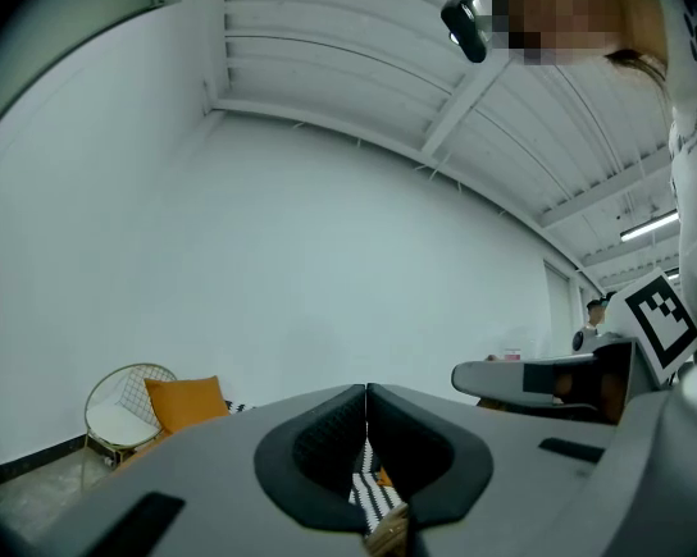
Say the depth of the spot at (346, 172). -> roughly 153.0 cm
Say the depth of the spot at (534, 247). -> roughly 201.9 cm
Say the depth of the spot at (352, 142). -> roughly 166.6 cm
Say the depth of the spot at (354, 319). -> roughly 119.7 cm
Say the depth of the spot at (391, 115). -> roughly 142.7 cm
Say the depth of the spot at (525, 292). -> roughly 170.6 cm
